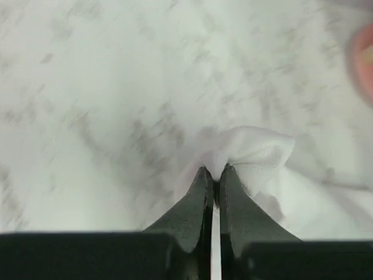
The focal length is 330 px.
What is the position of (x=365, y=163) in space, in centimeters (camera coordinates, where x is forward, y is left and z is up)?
(53.1, -30.2, -4.0)

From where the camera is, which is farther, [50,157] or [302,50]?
[302,50]

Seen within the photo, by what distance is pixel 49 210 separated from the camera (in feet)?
1.235

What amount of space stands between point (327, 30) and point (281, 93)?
0.571ft

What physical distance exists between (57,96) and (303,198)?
0.346m

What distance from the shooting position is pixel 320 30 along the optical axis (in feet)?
1.848

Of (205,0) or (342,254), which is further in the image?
(205,0)

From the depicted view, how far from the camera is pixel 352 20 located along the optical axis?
59.7 cm

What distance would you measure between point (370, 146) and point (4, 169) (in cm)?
53.9

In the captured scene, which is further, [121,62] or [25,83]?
[121,62]

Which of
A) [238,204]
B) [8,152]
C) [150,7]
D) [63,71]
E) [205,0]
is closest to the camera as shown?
[238,204]

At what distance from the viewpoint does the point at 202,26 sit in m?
0.488

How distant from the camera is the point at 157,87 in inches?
17.54

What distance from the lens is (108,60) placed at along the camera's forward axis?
17.03 inches

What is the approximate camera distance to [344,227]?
47.2cm

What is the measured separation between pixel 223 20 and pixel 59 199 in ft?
1.116

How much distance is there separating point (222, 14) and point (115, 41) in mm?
173

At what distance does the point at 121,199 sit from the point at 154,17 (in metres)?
0.252

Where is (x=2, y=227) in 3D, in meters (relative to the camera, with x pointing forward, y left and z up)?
(0.360, 0.188, -0.090)

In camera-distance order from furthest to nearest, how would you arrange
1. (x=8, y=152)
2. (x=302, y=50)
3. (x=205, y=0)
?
(x=302, y=50), (x=205, y=0), (x=8, y=152)

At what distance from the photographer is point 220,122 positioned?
18.22 inches

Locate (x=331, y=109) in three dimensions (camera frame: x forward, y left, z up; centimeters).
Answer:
(53.2, -24.2, 5.1)

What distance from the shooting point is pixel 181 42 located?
1.544 ft
